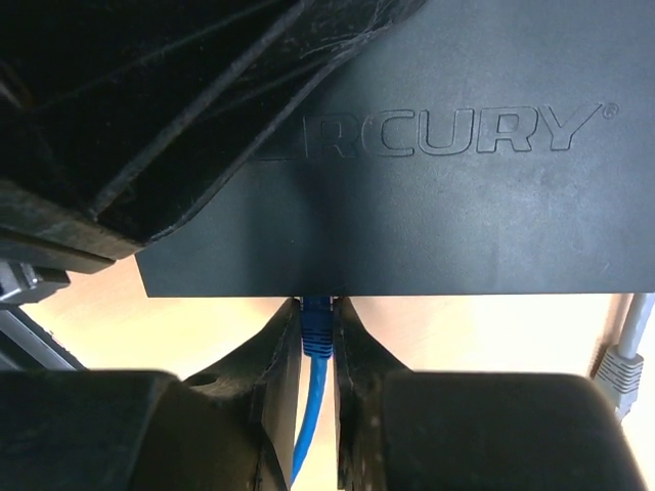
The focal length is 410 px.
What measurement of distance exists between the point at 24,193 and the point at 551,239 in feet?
0.409

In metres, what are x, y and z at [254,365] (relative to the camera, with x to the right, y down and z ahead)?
(-0.015, 0.024, 0.082)

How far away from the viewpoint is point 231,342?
177mm

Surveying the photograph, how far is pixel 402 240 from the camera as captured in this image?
0.122 metres

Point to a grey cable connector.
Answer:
(614, 363)

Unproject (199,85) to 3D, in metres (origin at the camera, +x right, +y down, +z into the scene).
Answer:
(-0.019, -0.024, 0.058)

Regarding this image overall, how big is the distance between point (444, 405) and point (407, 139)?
88 mm

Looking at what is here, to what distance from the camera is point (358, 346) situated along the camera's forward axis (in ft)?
0.303

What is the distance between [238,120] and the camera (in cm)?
7.9

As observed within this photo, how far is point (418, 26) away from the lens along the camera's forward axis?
0.097m

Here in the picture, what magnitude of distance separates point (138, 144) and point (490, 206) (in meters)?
0.095

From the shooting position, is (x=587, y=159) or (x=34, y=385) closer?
(x=34, y=385)

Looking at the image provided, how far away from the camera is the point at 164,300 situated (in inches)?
6.67

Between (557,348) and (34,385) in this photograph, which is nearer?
(34,385)

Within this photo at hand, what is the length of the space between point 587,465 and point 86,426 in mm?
40

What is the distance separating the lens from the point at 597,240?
119mm

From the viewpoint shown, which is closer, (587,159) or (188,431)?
(188,431)

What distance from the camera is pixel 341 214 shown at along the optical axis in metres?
0.119
